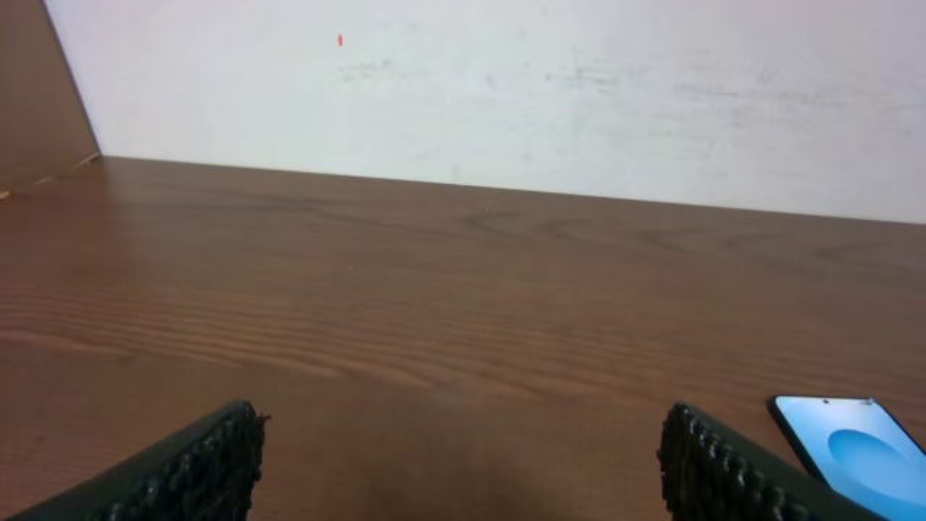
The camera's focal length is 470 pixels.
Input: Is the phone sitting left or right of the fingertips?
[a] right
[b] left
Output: [a]
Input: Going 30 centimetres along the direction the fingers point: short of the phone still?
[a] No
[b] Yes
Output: [a]
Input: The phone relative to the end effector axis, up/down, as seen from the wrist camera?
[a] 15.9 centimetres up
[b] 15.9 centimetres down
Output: [b]
